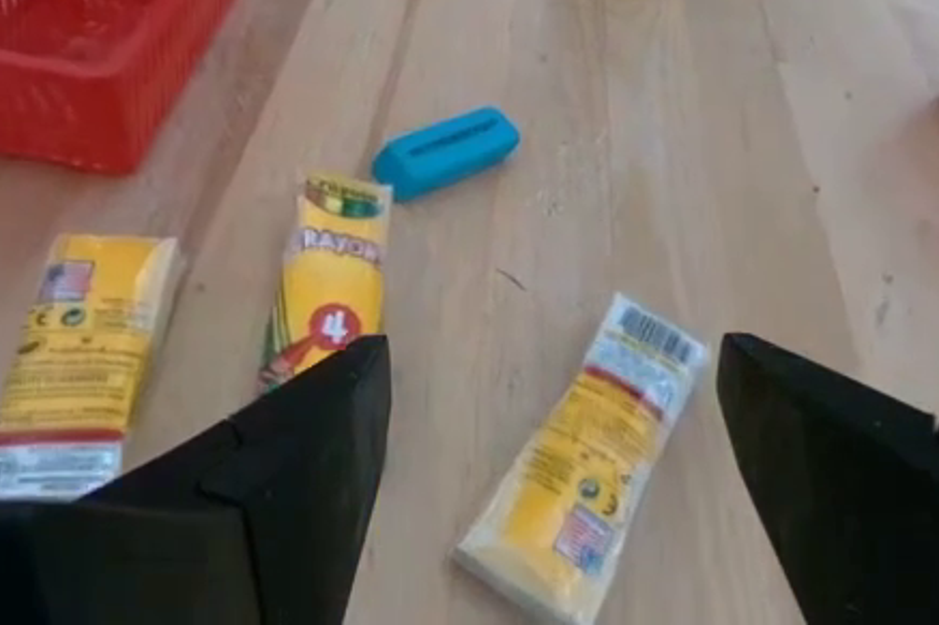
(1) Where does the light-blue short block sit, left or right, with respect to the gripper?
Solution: Left.
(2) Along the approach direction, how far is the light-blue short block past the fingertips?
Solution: Approximately 16.1 centimeters.
